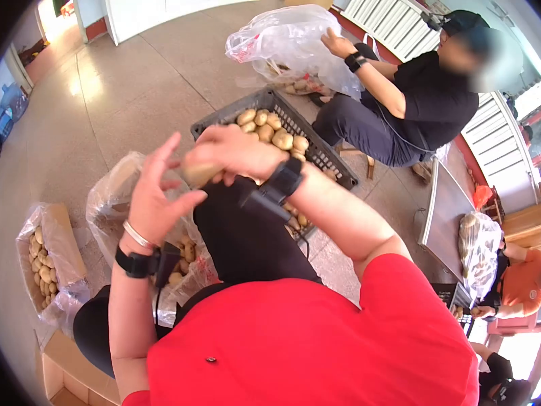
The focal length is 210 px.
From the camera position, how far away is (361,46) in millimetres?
718

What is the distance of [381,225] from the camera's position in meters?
0.278

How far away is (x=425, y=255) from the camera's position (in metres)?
0.922

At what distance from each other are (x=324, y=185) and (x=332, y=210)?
1.39 inches

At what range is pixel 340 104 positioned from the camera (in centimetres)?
51.8

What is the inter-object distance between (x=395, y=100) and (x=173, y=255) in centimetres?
65.4

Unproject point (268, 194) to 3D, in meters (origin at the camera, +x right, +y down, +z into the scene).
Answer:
(-0.003, -0.011, 0.273)

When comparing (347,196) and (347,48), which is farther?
(347,48)

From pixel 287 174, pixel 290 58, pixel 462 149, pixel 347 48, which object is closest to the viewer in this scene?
pixel 287 174

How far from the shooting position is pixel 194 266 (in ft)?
1.795

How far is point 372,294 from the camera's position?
0.226 m

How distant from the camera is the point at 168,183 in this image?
31.1 centimetres

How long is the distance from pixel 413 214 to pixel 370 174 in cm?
39.7

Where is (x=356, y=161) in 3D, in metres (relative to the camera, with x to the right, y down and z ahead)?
(0.449, -0.222, 1.007)

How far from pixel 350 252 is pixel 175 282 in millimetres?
561

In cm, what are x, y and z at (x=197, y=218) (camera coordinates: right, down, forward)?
(-14.7, 3.1, 40.1)

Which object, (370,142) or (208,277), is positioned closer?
(208,277)

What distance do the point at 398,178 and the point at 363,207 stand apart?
980mm

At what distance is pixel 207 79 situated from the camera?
961 mm

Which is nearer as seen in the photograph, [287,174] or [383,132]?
[287,174]

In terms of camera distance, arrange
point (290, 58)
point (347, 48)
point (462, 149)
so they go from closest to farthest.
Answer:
point (347, 48), point (290, 58), point (462, 149)

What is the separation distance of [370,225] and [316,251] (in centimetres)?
60.9

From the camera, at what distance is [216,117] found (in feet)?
2.020
